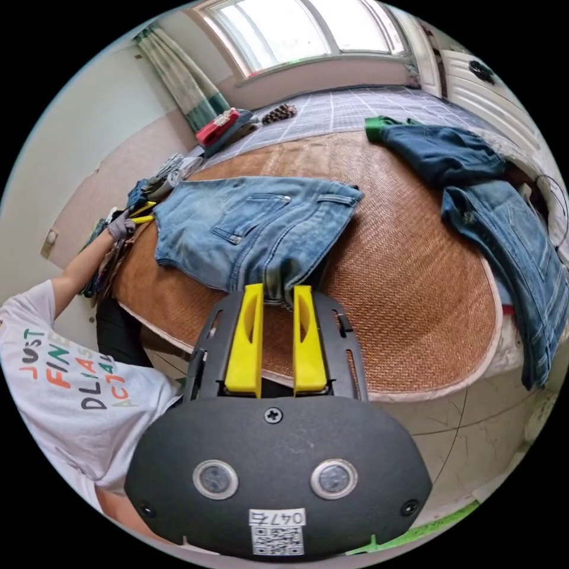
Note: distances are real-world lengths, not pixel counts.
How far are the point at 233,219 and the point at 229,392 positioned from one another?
324 mm

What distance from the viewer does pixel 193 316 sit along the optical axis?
0.941ft

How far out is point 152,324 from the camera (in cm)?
33.1

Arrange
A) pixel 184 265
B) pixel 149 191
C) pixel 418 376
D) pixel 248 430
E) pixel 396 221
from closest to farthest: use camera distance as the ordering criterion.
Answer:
1. pixel 248 430
2. pixel 418 376
3. pixel 396 221
4. pixel 184 265
5. pixel 149 191

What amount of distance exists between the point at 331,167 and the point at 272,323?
1.250ft

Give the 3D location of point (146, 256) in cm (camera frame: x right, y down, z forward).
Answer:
(-51.5, -12.1, 48.1)

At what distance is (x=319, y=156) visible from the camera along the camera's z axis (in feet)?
1.23

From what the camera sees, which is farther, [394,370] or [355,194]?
[355,194]

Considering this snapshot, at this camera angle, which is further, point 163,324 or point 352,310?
point 163,324

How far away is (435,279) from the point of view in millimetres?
171

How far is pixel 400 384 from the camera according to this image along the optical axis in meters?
0.15

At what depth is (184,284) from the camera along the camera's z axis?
329 millimetres

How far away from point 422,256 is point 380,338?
0.439 feet

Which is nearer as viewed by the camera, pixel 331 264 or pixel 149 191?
pixel 331 264

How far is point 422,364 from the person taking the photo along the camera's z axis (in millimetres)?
143

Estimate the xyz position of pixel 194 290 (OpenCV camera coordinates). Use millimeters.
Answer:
(-185, 2, 310)

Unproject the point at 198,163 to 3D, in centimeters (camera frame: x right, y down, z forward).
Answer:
(-49.4, -70.9, 70.7)

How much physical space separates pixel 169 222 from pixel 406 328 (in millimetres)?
641

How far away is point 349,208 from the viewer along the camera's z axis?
0.766ft

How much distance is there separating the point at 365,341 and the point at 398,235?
164 millimetres

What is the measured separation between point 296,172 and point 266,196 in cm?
13.6

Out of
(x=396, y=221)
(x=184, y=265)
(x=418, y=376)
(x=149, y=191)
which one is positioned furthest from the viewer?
(x=149, y=191)

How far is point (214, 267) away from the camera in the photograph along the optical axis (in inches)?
9.85
